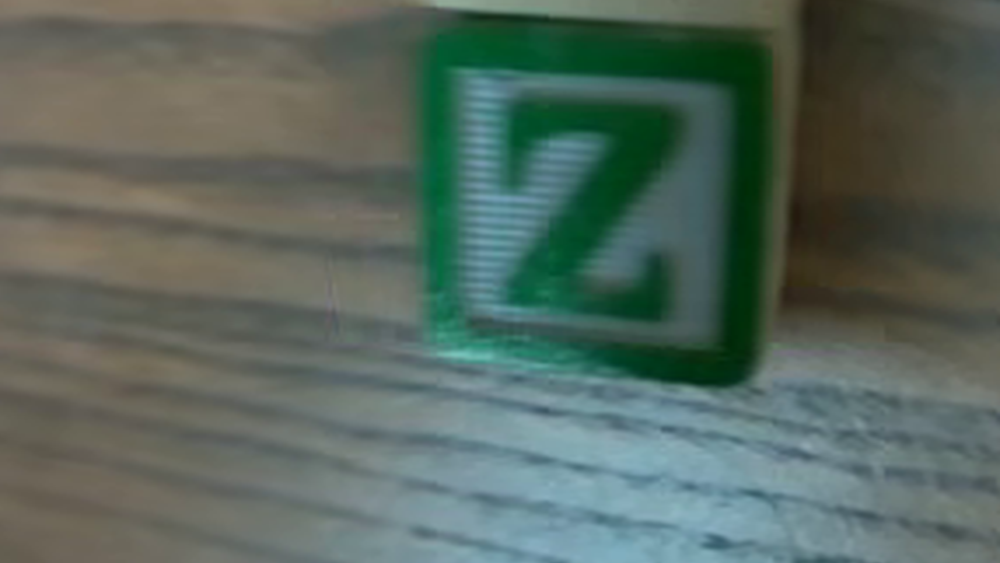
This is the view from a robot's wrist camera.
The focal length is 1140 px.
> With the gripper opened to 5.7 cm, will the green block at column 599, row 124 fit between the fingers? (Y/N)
Y
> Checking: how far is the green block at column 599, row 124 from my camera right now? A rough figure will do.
9 cm
